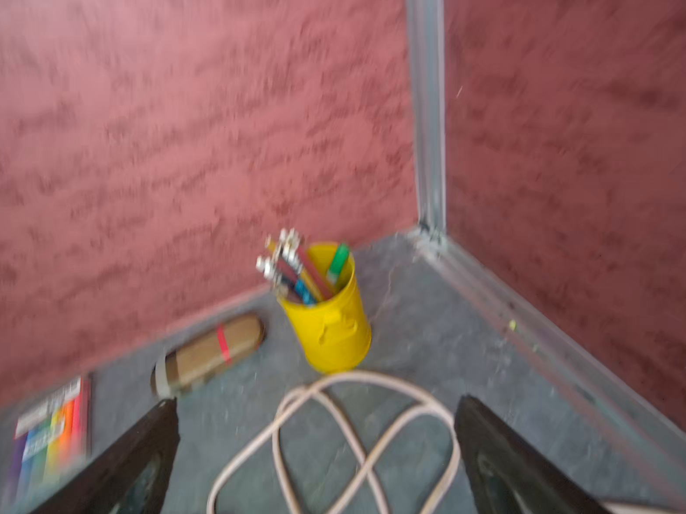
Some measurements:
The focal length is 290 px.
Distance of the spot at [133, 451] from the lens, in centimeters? 7.0
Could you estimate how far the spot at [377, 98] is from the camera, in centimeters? 43.0
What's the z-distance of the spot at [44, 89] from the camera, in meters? 0.279
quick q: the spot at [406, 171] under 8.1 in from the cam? No.
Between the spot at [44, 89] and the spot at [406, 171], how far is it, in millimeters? 486
